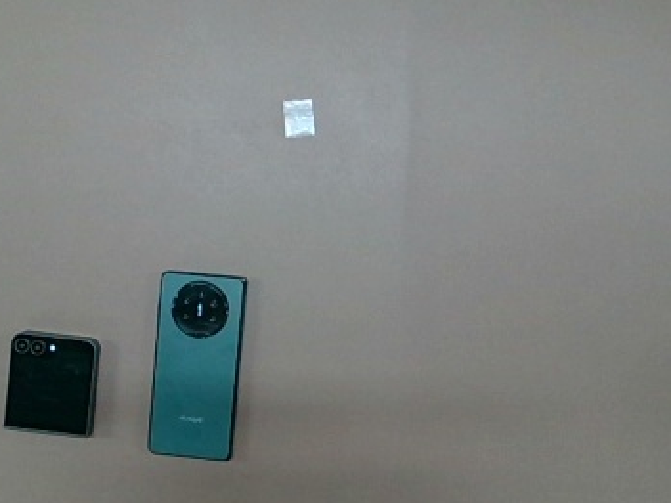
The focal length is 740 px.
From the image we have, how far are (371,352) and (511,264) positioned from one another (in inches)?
5.44

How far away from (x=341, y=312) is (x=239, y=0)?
0.892 feet

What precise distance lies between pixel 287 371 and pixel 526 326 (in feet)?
0.673

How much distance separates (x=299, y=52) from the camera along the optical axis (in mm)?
616

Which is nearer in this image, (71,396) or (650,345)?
(71,396)

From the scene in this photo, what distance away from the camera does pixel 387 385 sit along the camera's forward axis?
0.631 meters

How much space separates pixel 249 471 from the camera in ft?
2.055

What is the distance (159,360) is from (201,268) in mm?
85

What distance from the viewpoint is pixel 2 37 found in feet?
1.973

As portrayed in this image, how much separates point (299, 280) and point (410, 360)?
116 millimetres

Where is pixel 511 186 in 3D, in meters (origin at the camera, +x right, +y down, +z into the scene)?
(0.146, -0.054, 0.631)

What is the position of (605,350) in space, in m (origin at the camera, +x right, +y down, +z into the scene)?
(0.227, 0.084, 0.640)

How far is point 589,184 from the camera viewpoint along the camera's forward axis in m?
0.634

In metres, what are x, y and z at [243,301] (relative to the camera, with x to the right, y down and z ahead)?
(-0.077, 0.042, 0.618)

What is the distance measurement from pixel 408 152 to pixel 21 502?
446 mm

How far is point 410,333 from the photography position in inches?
24.81

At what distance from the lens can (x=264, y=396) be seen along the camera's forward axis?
2.052 feet

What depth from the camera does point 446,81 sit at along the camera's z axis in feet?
2.047

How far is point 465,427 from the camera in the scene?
0.635 m
